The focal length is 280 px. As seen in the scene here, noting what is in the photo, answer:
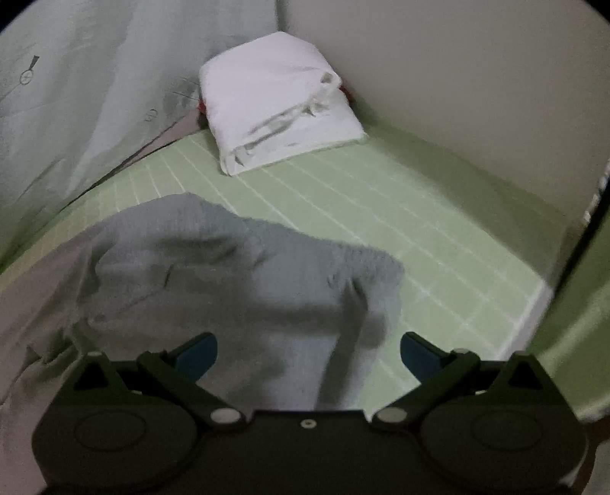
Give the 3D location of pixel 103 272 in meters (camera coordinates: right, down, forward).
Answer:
(-0.247, 0.012, 0.269)

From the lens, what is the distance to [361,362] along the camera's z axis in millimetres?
189

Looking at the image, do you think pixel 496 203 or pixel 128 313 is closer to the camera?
pixel 128 313

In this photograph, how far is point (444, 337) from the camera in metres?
0.197

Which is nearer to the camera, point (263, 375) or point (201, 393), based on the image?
point (201, 393)

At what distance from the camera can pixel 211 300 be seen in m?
0.235

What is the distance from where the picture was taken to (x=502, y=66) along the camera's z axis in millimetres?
213

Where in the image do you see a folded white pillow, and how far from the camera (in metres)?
[278, 99], 0.350 metres

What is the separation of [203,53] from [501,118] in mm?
565

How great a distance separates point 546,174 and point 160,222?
0.477 m

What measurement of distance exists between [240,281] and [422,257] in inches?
6.62

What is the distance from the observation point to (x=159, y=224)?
0.959 feet

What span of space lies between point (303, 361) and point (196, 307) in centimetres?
10.7

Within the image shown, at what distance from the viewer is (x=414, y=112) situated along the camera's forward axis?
37.6 centimetres

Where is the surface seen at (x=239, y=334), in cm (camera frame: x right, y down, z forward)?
(-5.6, 5.7, 21.4)

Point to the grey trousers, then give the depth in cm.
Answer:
(236, 274), 24.8 cm

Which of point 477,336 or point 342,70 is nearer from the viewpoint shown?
point 477,336

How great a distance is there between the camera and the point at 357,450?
0.045 m

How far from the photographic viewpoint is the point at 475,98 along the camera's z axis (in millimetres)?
277
